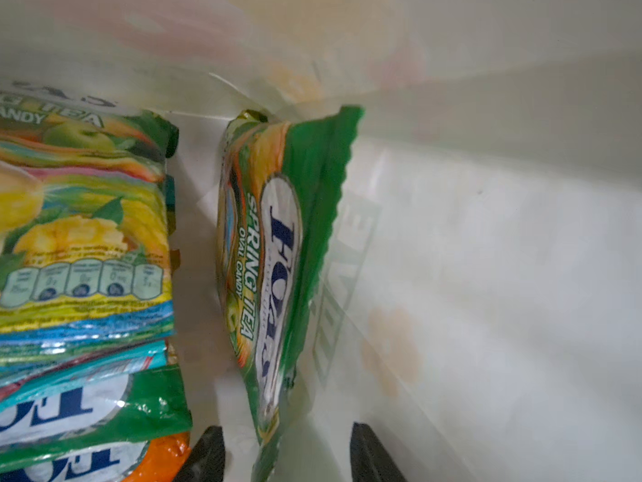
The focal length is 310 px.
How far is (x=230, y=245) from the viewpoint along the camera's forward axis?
154 mm

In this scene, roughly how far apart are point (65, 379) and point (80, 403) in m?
0.010

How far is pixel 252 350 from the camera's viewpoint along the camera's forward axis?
0.449 ft

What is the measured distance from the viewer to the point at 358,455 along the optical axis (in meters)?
0.079

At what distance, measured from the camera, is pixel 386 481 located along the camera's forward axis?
67 millimetres

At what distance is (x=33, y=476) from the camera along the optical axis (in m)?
0.091

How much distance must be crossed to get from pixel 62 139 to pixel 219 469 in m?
0.136

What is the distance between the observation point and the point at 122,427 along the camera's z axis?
10.1cm

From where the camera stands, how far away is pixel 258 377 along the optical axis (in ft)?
0.429

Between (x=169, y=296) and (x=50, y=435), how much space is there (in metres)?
0.059

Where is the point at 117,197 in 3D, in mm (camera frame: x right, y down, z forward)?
(-84, -16, 118)

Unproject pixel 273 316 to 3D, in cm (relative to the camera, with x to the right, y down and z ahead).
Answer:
(-1.9, 2.8, 11.6)

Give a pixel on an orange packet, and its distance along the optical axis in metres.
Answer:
(153,471), 0.110 metres

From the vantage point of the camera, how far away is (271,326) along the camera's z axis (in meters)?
0.116
